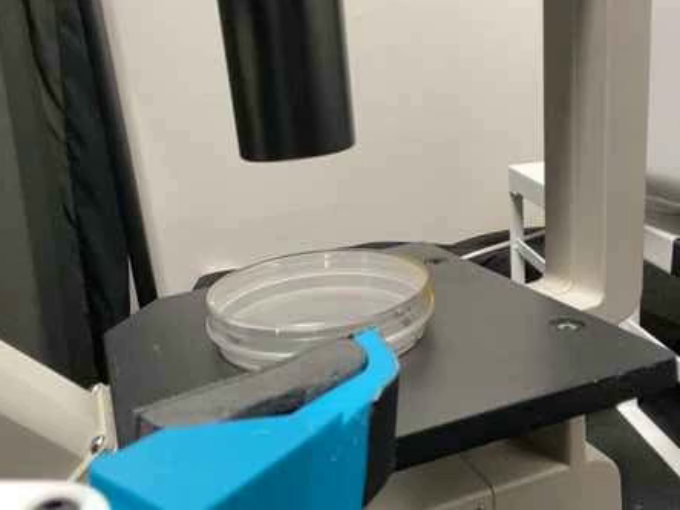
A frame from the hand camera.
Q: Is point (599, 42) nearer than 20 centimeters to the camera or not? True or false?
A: false
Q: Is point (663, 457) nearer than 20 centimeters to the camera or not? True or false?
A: false
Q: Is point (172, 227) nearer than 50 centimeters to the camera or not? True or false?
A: false
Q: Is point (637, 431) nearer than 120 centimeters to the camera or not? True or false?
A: true
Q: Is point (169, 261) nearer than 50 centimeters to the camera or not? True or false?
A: false
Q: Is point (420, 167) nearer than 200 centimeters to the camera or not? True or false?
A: true
